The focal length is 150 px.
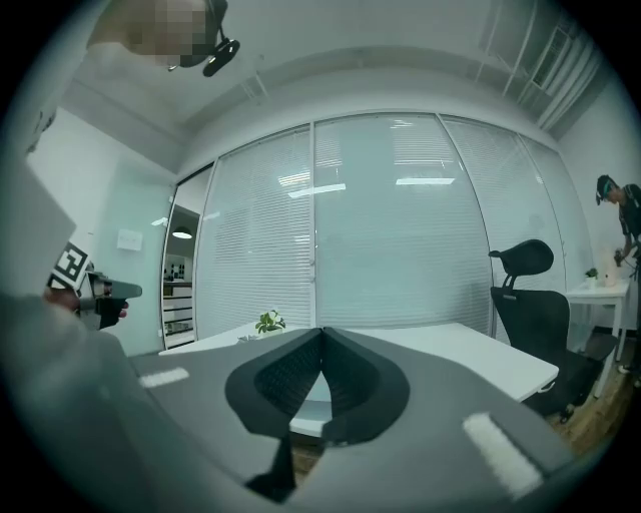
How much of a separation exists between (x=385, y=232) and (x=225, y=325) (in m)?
1.214

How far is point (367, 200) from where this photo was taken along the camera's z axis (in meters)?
0.824

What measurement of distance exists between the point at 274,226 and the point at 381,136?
96.5 centimetres

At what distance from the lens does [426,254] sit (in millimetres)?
711

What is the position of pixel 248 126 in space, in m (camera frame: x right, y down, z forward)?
(-0.760, -1.322, 1.196)

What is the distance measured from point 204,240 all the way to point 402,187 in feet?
4.974

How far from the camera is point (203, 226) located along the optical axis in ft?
3.683

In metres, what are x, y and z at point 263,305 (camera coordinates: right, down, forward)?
(-0.363, 0.313, 0.878)

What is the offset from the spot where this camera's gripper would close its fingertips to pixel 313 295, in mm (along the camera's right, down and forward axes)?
(-39, 166, 696)

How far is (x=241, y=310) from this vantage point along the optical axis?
90.9 centimetres

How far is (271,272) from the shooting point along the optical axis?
0.900 m

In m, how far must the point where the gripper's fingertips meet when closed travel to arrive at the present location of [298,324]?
0.794

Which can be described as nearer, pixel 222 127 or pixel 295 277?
pixel 295 277

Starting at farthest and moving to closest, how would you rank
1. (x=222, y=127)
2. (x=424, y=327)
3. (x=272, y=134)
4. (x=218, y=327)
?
(x=222, y=127) → (x=272, y=134) → (x=218, y=327) → (x=424, y=327)

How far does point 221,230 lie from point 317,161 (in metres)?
0.890

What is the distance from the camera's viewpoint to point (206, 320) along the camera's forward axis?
0.972 metres

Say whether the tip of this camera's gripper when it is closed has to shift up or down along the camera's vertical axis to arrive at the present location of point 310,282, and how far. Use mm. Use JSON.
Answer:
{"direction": "down", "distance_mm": 98}

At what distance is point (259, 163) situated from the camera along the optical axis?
3.547 feet

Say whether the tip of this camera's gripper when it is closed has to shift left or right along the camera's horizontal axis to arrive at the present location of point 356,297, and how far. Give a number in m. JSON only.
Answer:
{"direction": "right", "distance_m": 0.183}

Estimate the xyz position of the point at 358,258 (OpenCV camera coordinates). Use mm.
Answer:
(189, 18, 795)

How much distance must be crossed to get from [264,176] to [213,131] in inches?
56.09

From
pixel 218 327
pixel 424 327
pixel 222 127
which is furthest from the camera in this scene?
pixel 222 127

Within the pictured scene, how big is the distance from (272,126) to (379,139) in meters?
0.956

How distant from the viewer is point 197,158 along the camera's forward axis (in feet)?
4.408

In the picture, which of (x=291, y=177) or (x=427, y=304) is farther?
(x=291, y=177)

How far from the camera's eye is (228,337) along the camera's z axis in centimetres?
56.2

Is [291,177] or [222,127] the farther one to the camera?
[222,127]
